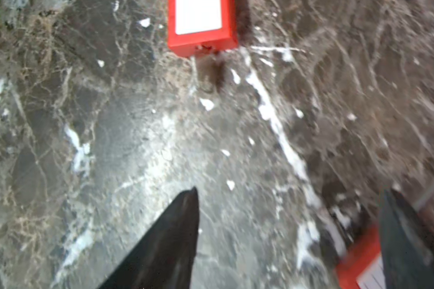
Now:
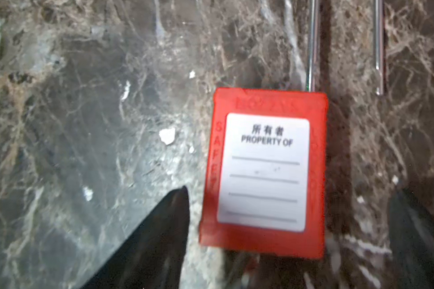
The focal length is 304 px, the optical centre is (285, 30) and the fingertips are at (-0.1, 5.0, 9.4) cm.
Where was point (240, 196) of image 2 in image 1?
[187, 22]
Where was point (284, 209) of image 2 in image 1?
[210, 22]
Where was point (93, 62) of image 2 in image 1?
out of view
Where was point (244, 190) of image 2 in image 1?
[188, 18]
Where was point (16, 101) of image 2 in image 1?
[46, 26]
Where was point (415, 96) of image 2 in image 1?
out of view
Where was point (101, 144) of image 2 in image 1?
[105, 36]
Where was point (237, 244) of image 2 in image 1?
[188, 43]
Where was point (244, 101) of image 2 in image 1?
out of view
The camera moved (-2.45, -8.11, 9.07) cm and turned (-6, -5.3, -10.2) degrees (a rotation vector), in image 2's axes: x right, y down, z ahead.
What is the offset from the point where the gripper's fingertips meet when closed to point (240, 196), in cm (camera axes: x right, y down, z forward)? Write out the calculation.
In image 1: (187, 22)
Lens distortion: small
Corrected for the turn = (187, 22) rotated by (6, 5.3, 10.2) degrees = (222, -24)
Parallax in y = -24 - 196 = -220 px
Pixels from centre = -24 - 30 = -54 px
Depth = (focal length · move down - pixels from centre · move ahead) / parallax = (304 · (-8.11) - (-54) · 9.07) / (-220) = (-2465.44 - (-489.78)) / (-220) = -1975.66 / (-220) = 9.0 cm
Right of the camera ≈ -1.3 cm
Down from the camera ≈ 4.6 cm
From the fingertips = (right, down, depth) - fingertips = (-1.3, 4.6, 9.0) - (-0.1, 5.0, 9.4) = (-1.2, -0.4, -0.4) cm
Between the fingers? yes
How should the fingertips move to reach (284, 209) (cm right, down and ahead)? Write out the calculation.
In image 1: (210, 22)
Lens distortion: small
Corrected for the turn = (210, 22) rotated by (6, 5.3, 10.2) degrees = (244, -20)
Parallax in y = -20 - 209 = -229 px
Pixels from centre = -20 - 30 = -50 px
Depth = (focal length · move down - pixels from centre · move ahead) / parallax = (304 · (-8.11) - (-50) · 9.07) / (-229) = (-2465.44 - (-453.5)) / (-229) = -2011.94 / (-229) = 8.8 cm
Right of the camera ≈ 0.0 cm
Down from the camera ≈ 4.8 cm
From the fingertips = (right, down, depth) - fingertips = (0.0, 4.8, 8.8) - (-0.1, 5.0, 9.4) = (0.1, -0.2, -0.6) cm
Between the fingers? yes
